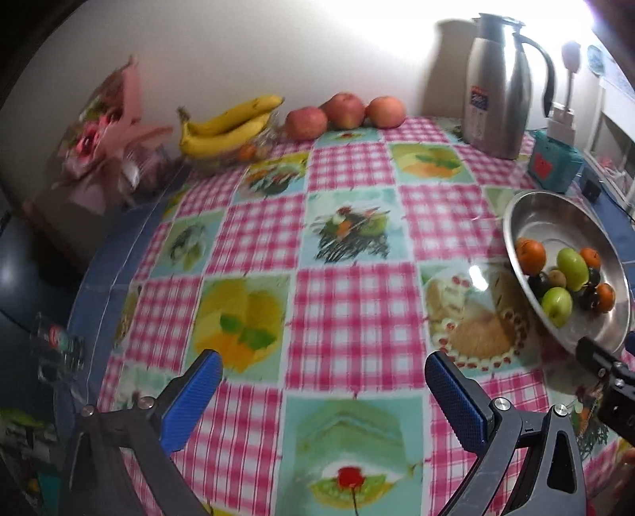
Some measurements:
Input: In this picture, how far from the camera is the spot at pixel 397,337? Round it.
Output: around 0.20 m
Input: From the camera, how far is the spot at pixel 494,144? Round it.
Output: around 0.29 m
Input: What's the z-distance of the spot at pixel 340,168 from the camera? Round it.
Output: around 0.33 m
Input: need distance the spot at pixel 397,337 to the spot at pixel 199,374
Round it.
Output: around 0.16 m
